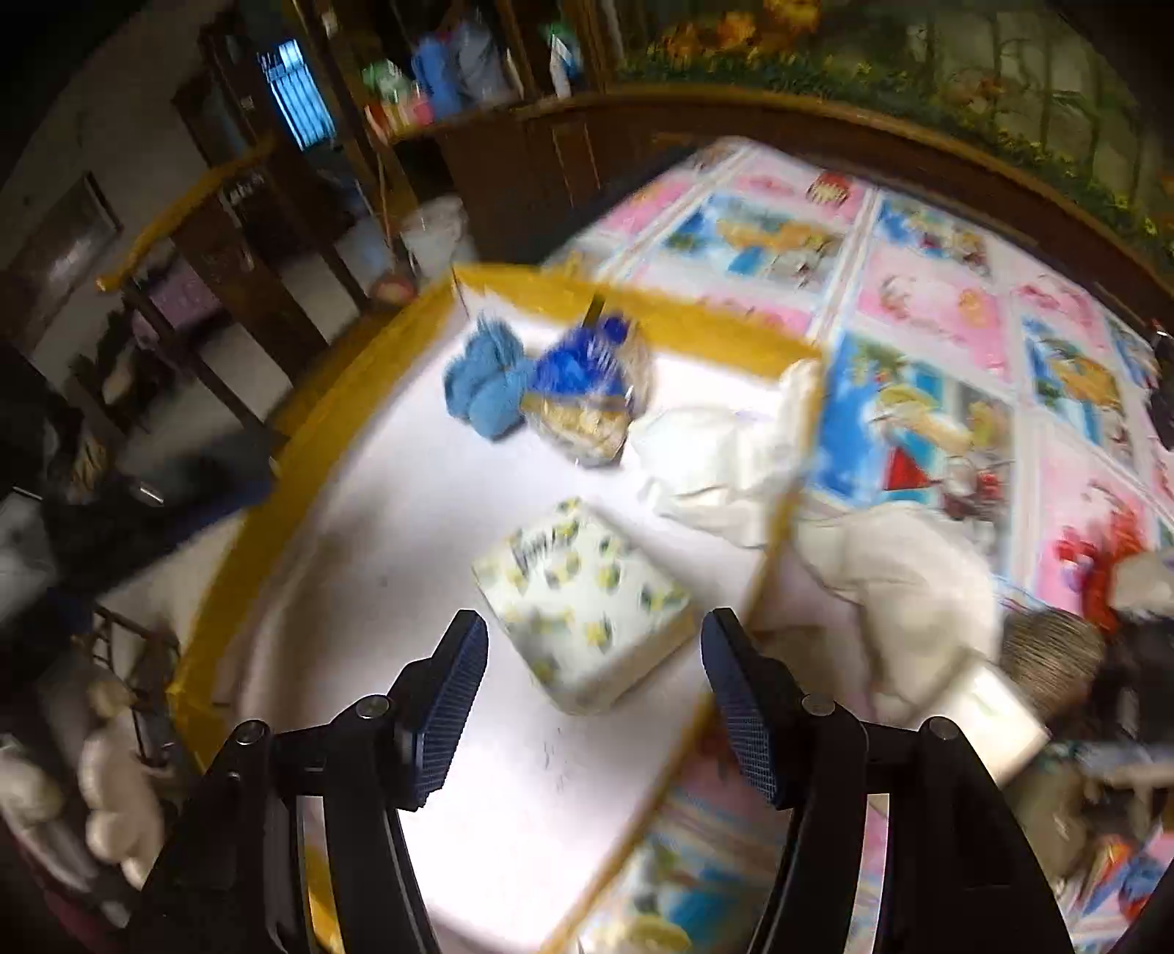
Q: Do you know how wide the lemon-print tissue pack near (585, 607) is, in cm?
A: 5 centimetres
Q: Roughly how far is the lemon-print tissue pack near (585, 607) from the light blue cloth near (486, 382) in the actual scene, in cm?
A: 12 centimetres
